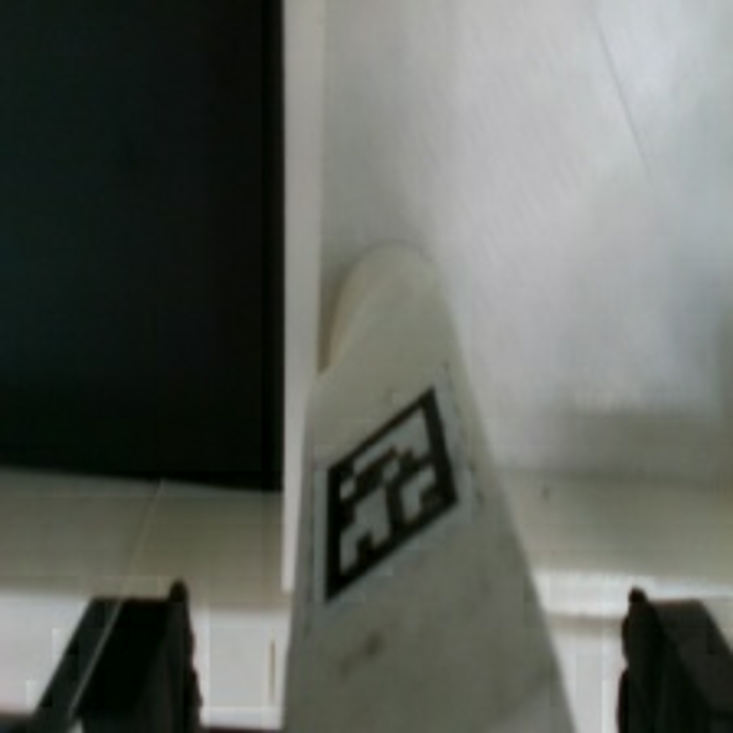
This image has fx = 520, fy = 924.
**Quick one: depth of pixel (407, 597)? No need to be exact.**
0.07 metres

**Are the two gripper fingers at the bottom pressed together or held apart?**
They are held apart.

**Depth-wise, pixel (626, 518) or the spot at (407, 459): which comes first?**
the spot at (407, 459)

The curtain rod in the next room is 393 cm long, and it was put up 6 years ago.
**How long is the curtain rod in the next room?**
The curtain rod is 393 cm long.

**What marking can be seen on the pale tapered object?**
It has a black-and-white square code marker on it.

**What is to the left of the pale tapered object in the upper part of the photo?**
A large dark rectangular panel is to its left.

